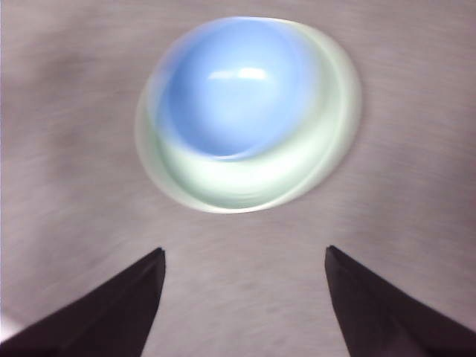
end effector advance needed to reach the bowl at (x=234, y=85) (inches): 9.8
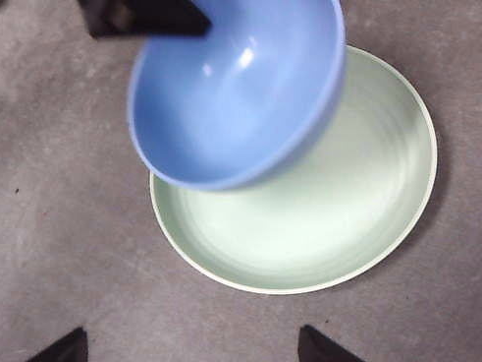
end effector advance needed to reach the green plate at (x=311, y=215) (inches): 7.9
